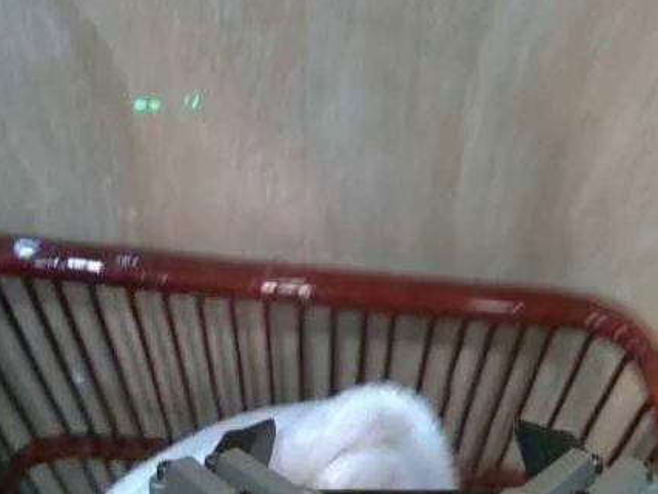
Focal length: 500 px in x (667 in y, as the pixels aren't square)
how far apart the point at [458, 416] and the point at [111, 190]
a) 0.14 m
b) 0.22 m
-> b
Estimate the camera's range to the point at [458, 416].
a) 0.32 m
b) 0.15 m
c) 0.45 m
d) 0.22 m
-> a
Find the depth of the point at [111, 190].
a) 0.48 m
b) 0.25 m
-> b
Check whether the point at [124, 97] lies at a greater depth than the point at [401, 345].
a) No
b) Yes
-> a
